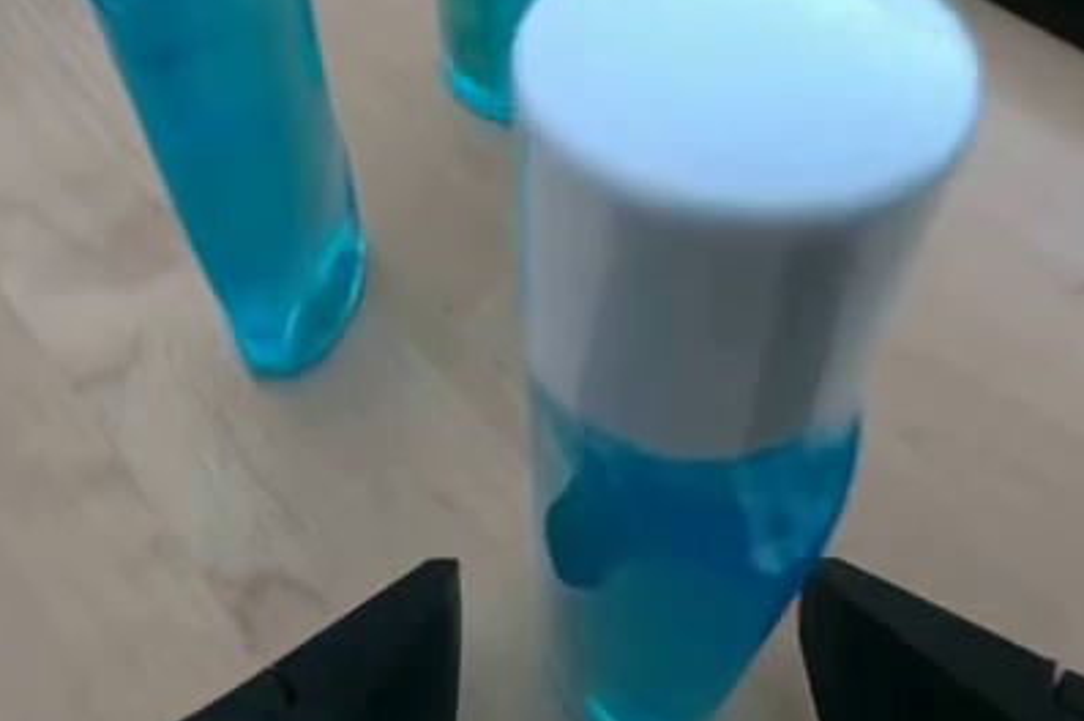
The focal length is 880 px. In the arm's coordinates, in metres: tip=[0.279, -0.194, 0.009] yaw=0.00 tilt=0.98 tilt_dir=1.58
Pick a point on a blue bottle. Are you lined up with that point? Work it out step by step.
Blue bottle: at (203, 4)
Where the gripper would land if it went straight down: (629, 587)
Gap right in the picture ≈ -0.047 m
Gap up in the picture ≈ 0.044 m
Picture right, in the arm's axes = (cos(yaw), sin(yaw)) = (cos(0.00), sin(0.00)) = (1.000, 0.000)
Picture up, in the arm's axes = (-sin(yaw), cos(yaw)) = (0.000, 1.000)
Move = gap right × picture right + gap up × picture up = -0.047 × (1.000, 0.000) + 0.044 × (0.000, 1.000) = (-0.047, 0.044) m
Target = tip + move = (0.279, -0.194) + (-0.047, 0.044) = (0.232, -0.150) m
Length of the move = √((-0.047)² + 0.044²) = 0.064 m
Lined up (within 0.02 m)? 0.064 ≥ 0.02, so no
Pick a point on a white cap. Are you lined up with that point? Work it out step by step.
White cap: at (749, 83)
Where the gripper would land if it went straight down: (629, 587)
Gap right in the picture ≈ 0.002 m
Gap up in the picture ≈ -0.006 m (measured parallel to the ground, though from here the point appears above the landing spot)
Picture right, in the arm's axes = (cos(yaw), sin(yaw)) = (cos(0.00), sin(0.00)) = (1.000, 0.000)
Picture up, in the arm's axes = (-sin(yaw), cos(yaw)) = (0.000, 1.000)
Move = gap right × picture right + gap up × picture up = 0.002 × (1.000, 0.000) + (-0.006) × (0.000, 1.000) = (0.002, -0.006) m
Target = tip + move = (0.279, -0.194) + (0.002, -0.006) = (0.281, -0.200) m
Length of the move = √(0.002² + (-0.006)²) = 0.006 m
Lined up (within 0.02 m)? 0.006 < 0.02, so yes
